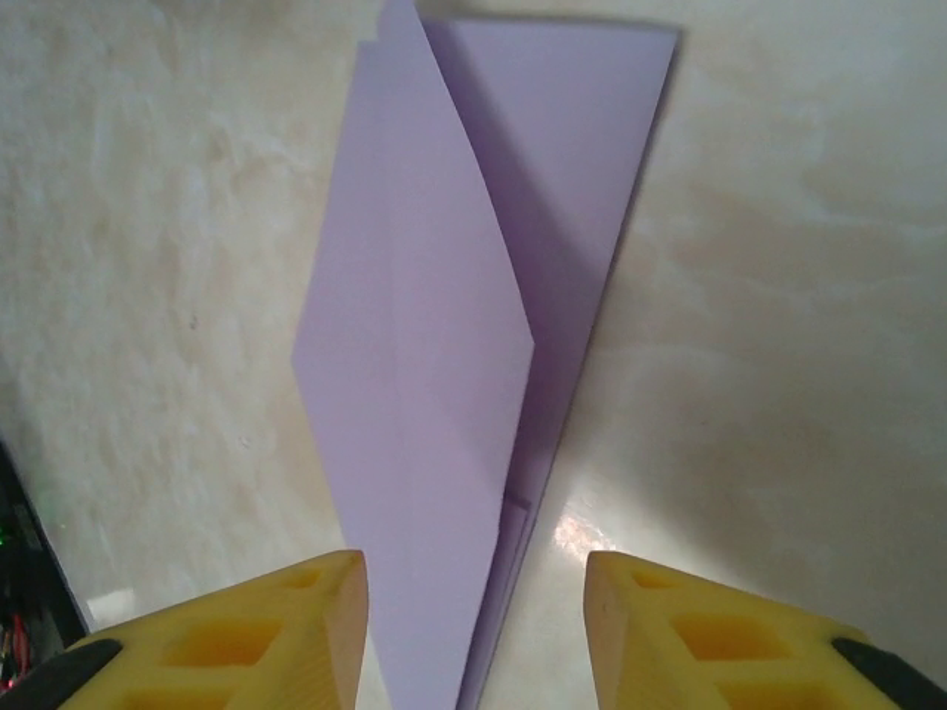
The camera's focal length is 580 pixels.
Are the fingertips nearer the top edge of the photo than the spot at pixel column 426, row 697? Yes.
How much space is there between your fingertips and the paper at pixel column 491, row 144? Estimated at 9.8 cm.
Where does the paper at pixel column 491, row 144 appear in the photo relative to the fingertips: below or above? In the photo, the paper at pixel column 491, row 144 is above the fingertips.
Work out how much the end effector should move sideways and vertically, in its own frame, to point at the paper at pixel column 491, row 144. It's 0.4 cm to the right and 5.9 cm up in the gripper's frame.
